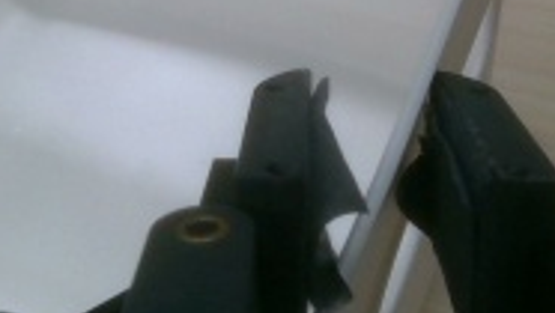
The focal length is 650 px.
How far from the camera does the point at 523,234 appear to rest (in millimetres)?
71

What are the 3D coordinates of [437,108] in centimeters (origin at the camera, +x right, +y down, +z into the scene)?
(2.2, -0.7, 9.0)

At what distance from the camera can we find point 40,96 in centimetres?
29.6

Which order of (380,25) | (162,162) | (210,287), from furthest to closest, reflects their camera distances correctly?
(162,162), (380,25), (210,287)

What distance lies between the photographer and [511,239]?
72 mm

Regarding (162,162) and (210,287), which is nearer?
(210,287)

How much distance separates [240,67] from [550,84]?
0.427 ft

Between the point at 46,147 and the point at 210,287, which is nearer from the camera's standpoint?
the point at 210,287

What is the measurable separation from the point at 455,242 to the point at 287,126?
0.026 metres

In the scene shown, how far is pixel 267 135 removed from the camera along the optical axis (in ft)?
0.271

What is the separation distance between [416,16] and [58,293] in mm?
167

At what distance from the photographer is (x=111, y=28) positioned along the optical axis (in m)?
0.303

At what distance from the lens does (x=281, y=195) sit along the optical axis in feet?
0.243

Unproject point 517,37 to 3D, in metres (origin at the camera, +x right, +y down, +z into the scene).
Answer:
(0.104, -0.052, 0.272)

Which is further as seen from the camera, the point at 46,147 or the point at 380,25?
the point at 46,147

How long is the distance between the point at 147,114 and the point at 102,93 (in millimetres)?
26

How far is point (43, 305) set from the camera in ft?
0.820

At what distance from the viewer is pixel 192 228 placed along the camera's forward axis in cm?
7.2

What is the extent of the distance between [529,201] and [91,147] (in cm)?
23.5

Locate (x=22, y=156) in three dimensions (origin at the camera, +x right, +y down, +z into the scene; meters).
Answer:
(-0.108, -0.001, 0.284)

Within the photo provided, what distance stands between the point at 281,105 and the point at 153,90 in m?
0.206

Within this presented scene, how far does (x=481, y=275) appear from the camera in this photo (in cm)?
7.4

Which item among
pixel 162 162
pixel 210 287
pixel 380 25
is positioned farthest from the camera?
pixel 162 162
